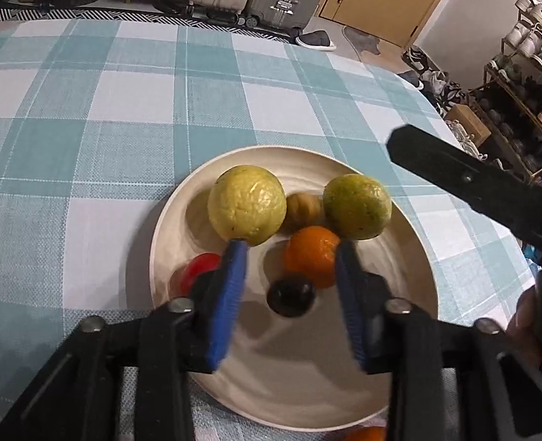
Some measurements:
- is the point at <277, 6> further away than 900 millimetres from cam
Return JSON.
- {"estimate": true}
- Determine whether the point at <221, 5> is positioned farther from the camera than the point at <425, 43>. Return JSON.
- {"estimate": false}
- Find the cream plate and give the pixel. Return JSON.
- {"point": [181, 215]}
- Can the camera see the orange right now? Return JSON.
- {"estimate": true}
- Where in the image do you see the greener round fruit, and how far from the camera (in millimeters)? Return JSON.
- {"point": [357, 207], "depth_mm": 249}
